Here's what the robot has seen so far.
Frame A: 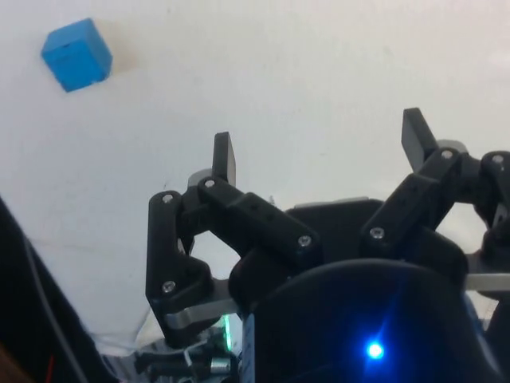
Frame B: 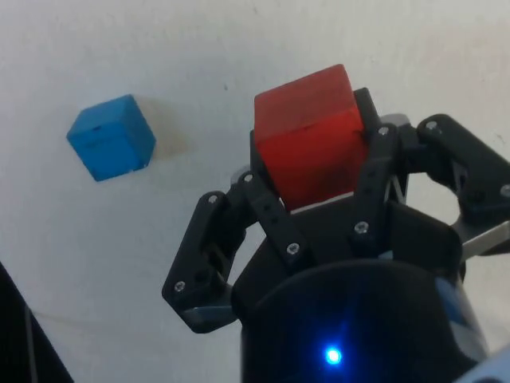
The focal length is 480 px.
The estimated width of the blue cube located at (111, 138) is 3 inches.
